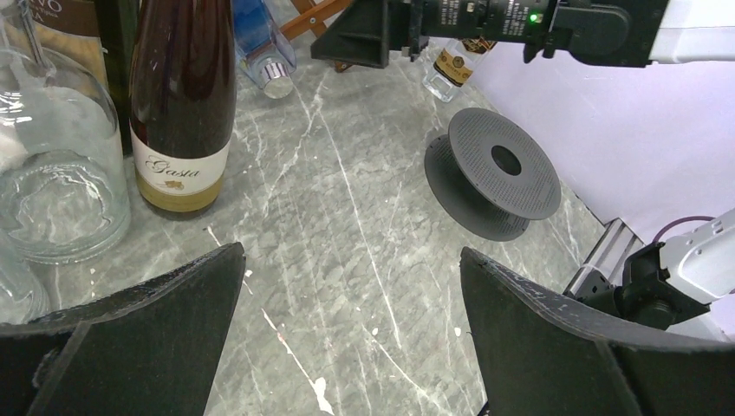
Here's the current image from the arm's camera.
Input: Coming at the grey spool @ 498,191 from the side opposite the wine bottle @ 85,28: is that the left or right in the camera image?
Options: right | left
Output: right
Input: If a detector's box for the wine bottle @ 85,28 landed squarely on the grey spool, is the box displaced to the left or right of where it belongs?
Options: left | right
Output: right
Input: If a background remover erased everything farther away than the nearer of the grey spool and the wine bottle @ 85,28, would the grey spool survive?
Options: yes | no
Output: no
